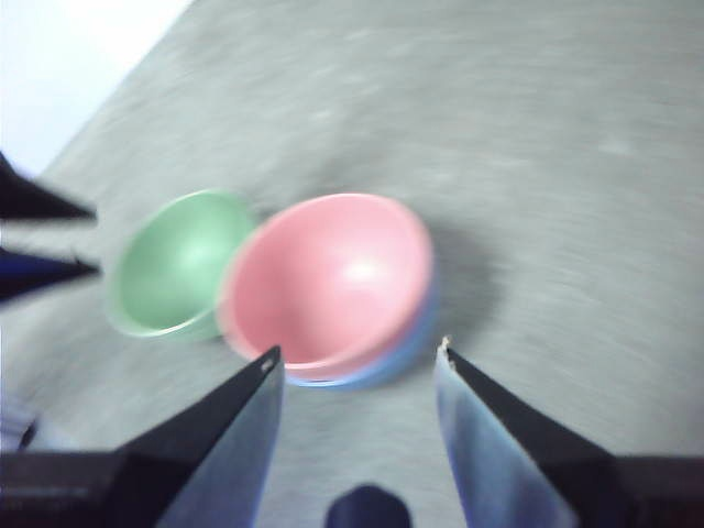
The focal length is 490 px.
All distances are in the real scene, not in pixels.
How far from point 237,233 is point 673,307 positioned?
36.6 cm

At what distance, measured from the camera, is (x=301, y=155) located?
0.56m

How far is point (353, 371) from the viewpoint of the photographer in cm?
30.0

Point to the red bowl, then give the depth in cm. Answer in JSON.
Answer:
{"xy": [331, 279], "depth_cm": 41.4}

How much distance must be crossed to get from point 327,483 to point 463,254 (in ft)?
0.68

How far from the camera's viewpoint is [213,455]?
0.268ft

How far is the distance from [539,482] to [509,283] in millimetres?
322

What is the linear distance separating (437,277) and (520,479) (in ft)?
1.10

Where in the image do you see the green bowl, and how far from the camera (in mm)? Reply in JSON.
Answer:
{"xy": [182, 262], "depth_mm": 501}

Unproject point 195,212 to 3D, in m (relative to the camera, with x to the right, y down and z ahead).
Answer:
(-0.162, -0.049, 0.486)

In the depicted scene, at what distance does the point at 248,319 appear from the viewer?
1.144 ft

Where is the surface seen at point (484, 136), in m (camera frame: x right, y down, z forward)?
(0.117, -0.119, 0.472)

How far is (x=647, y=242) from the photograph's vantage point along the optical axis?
14.22 inches

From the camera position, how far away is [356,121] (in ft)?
1.82

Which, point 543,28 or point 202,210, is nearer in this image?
point 202,210

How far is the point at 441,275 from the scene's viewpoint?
1.350 ft

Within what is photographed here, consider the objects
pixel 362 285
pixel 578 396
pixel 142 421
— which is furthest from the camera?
pixel 142 421

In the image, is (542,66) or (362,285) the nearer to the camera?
(362,285)

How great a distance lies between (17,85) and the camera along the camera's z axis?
0.72 metres
